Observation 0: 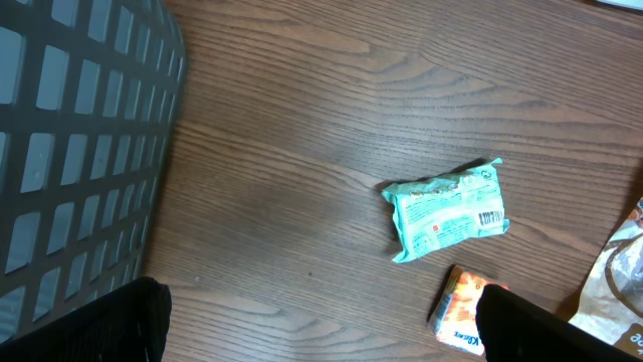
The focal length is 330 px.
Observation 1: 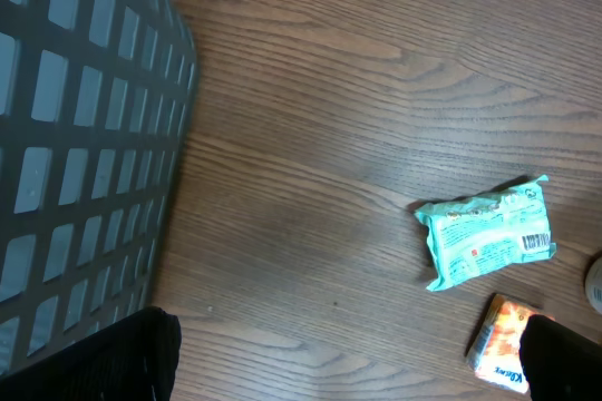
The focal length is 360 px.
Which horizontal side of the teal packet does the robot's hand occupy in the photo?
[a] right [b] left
b
